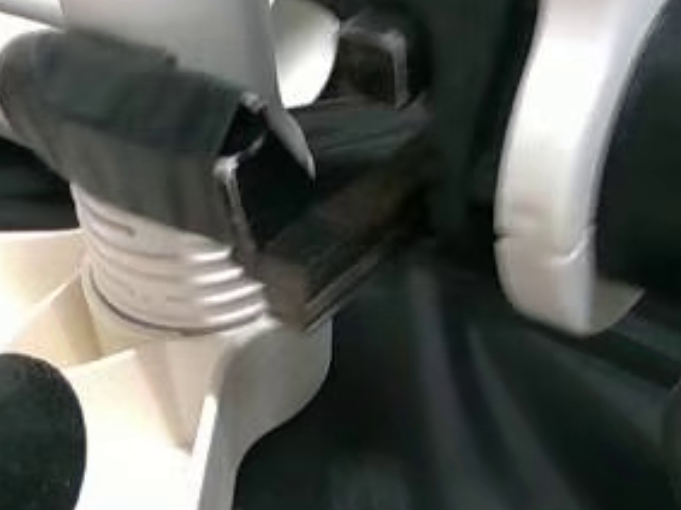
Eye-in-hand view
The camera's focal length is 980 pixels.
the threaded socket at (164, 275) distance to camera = 7 inches
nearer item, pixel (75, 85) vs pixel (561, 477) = pixel (75, 85)
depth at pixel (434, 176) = 6 inches
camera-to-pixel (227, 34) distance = 6 inches
